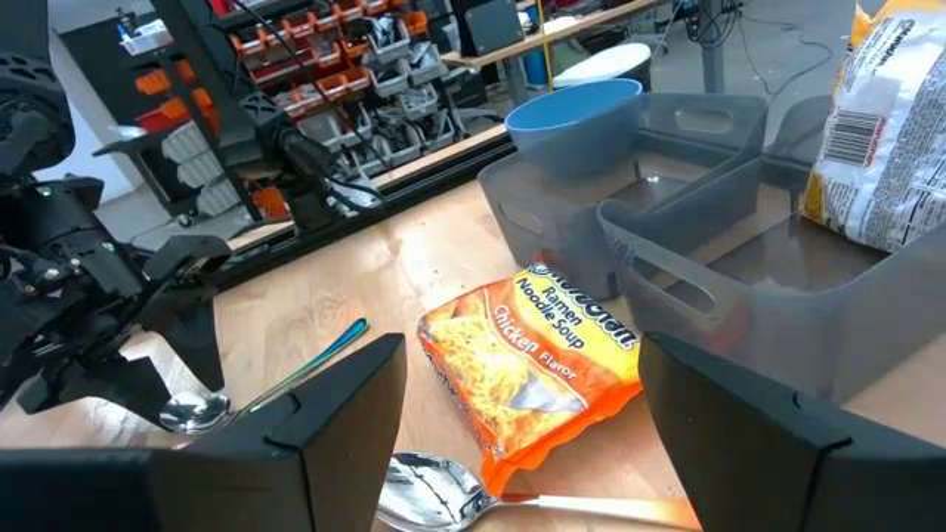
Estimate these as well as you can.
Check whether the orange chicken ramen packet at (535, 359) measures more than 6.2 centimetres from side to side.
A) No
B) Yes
B) Yes
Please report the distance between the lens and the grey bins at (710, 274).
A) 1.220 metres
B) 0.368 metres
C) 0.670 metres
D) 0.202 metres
D) 0.202 metres
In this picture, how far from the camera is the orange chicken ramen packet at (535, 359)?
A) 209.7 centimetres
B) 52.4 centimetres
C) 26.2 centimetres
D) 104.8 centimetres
C) 26.2 centimetres
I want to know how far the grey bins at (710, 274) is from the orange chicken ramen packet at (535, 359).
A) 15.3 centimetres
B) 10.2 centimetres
B) 10.2 centimetres
